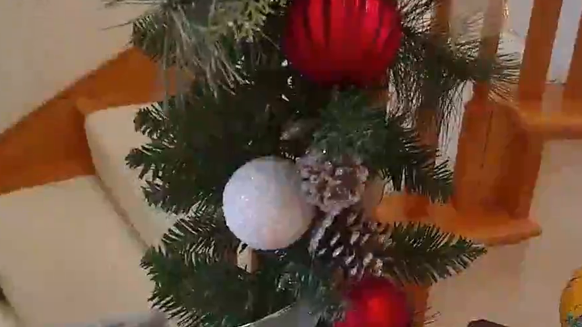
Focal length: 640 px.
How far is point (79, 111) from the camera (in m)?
1.79
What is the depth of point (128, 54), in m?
1.84
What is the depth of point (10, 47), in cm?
162.2
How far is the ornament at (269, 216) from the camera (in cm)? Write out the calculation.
Actual span ~ 6.8 cm
Endpoints: (249, 161), (281, 248)
Span in pixels = sqrt((281 - 249)**2 + (248 - 161)**2) = 93 px
Distance from the camera = focal length * actual span / span in pixels = 640 * 6.8 / 93 = 46.8 cm
